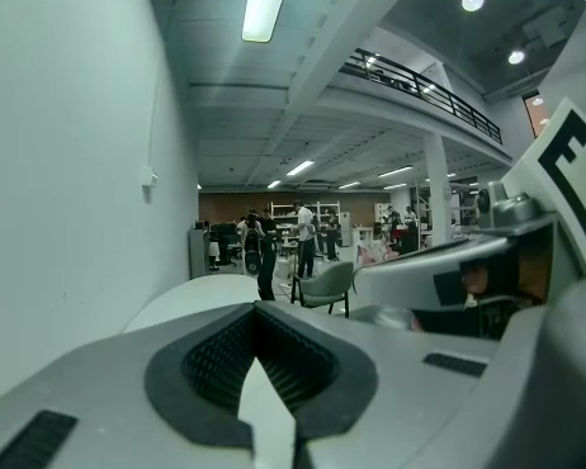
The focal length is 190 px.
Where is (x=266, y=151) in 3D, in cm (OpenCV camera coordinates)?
(-47.3, -162.9, 350.6)

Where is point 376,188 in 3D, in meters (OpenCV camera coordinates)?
(2.580, -1.355, 5.723)

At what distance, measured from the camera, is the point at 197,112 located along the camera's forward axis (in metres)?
1.972

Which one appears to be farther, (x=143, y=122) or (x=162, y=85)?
(x=162, y=85)

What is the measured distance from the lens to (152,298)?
2.465 ft

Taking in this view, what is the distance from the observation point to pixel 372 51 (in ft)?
7.573

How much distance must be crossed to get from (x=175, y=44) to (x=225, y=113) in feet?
4.631

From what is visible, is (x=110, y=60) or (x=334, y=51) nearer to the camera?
(x=110, y=60)

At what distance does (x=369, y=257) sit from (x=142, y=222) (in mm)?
3957

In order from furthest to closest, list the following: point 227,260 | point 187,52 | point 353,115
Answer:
point 227,260 > point 353,115 > point 187,52

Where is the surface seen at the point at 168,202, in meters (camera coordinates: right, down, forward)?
(-0.787, -0.193, 1.035)

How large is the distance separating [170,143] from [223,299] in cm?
104.2

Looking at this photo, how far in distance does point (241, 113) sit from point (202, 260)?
1.991 metres

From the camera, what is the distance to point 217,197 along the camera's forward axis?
4571mm

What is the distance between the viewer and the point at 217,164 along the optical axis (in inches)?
147.11

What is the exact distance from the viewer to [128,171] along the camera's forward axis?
51.3 centimetres

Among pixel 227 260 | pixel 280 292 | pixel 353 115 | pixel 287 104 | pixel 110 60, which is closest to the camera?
pixel 110 60

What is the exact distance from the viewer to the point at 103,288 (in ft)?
1.239

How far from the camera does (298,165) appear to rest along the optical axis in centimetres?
399.6

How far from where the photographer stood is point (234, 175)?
4331 millimetres

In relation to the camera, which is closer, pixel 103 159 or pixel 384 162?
pixel 103 159

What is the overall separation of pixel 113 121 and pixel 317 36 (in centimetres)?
161.5

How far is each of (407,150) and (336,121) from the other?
2.676 meters
